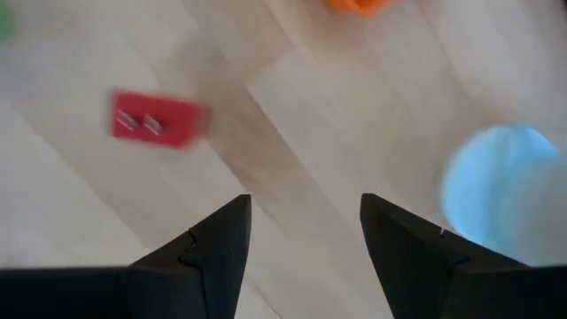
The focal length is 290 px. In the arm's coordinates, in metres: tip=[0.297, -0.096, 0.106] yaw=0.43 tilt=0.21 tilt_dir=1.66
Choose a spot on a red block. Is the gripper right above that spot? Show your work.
Red block: at (158, 120)
Spot straight below the gripper: (285, 156)
Gap right in the image ≈ -0.076 m
Gap up in the image ≈ 0.031 m
Image right, in the arm's axes = (cos(yaw), sin(yaw)) = (cos(0.43), sin(0.43)) = (0.909, 0.417)
Image up, in the arm's axes = (-sin(yaw), cos(yaw)) = (-0.417, 0.909)
Move = gap right * image right + gap up * image up = -0.076 * (0.909, 0.417) + 0.031 * (-0.417, 0.909) = (-0.082, -0.004) m
Target = tip + move = (0.297, -0.096) + (-0.082, -0.004) = (0.215, -0.100) m
Distance to move = sqrt((-0.082)^2 + (-0.004)^2) = 0.082 m
Lined up (within 0.02 m)? 0.082 >= 0.02, so no
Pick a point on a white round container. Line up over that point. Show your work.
White round container: at (504, 186)
Spot straight below the gripper: (285, 156)
Gap right in the image ≈ 0.170 m
Gap up in the image ≈ -0.022 m
Image right, in the arm's axes = (cos(yaw), sin(yaw)) = (cos(0.43), sin(0.43)) = (0.909, 0.417)
Image up, in the arm's axes = (-sin(yaw), cos(yaw)) = (-0.417, 0.909)
Move = gap right * image right + gap up * image up = 0.170 * (0.909, 0.417) + (-0.022) * (-0.417, 0.909) = (0.164, 0.051) m
Target = tip + move = (0.297, -0.096) + (0.164, 0.051) = (0.461, -0.045) m
Distance to move = sqrt(0.164^2 + 0.051^2) = 0.172 m
Lined up before moving (within 0.02 m)? 0.172 >= 0.02, so no
